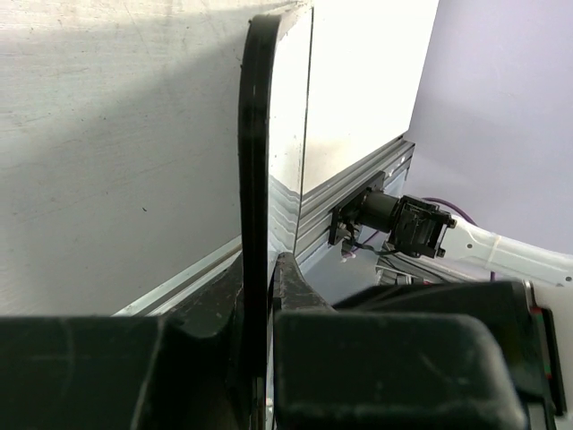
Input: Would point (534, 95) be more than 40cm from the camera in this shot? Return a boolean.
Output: true
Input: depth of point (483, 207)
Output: From the lens, point (483, 207) is about 76.9cm away.
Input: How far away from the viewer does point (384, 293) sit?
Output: In camera coordinates, point (384, 293) has a depth of 22.7cm.
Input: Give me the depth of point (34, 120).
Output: The estimated depth of point (34, 120) from the camera is 16.1cm.
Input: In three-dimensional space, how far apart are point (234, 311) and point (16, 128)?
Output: Taking depth into account, point (234, 311) and point (16, 128) are 14.5cm apart.
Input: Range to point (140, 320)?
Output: Point (140, 320) lies at roughly 3.4cm from the camera.
